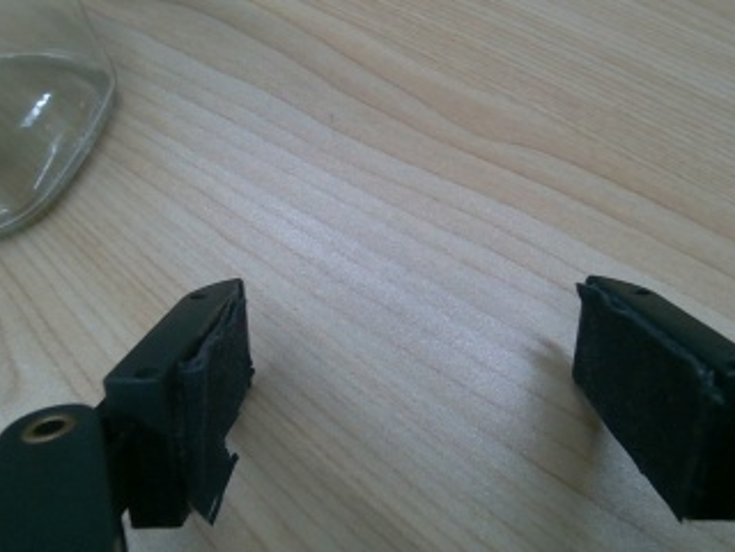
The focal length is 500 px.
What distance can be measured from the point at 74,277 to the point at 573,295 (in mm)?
118

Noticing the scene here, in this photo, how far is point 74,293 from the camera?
0.117m

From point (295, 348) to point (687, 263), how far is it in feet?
0.314

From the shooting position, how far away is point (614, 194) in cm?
13.0

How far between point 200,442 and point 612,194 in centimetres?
11.6

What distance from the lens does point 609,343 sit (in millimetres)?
82

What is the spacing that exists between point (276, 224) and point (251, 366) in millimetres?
38

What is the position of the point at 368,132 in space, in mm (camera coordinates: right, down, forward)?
(0, -41, 143)

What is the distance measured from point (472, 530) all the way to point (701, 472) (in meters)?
0.043

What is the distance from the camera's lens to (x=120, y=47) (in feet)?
0.535

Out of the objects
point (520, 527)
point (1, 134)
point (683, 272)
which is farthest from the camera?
point (1, 134)

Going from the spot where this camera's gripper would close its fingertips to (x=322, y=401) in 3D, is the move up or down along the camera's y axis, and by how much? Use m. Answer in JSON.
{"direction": "down", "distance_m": 0.020}

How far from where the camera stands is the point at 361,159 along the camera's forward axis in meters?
0.138

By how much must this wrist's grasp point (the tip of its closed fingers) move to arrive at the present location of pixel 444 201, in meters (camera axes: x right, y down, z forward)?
(0.010, -0.026, 0.018)

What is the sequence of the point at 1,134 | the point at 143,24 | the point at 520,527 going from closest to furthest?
the point at 520,527 < the point at 1,134 < the point at 143,24

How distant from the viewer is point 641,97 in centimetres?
14.8

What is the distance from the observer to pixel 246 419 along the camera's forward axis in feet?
0.337

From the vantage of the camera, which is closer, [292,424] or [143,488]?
[143,488]

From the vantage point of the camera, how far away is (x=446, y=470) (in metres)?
0.097

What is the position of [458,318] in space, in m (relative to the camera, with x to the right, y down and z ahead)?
(0.021, 0.010, 0.113)

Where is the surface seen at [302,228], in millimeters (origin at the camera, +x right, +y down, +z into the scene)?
(-16, -12, 126)

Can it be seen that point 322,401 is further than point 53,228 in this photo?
No

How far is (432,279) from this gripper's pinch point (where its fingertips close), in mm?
10

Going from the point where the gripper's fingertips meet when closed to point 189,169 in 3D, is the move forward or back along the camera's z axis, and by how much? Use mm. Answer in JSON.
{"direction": "forward", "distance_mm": 24}

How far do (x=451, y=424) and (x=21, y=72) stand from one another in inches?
6.46

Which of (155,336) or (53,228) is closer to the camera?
(155,336)

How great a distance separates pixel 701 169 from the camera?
0.440 ft
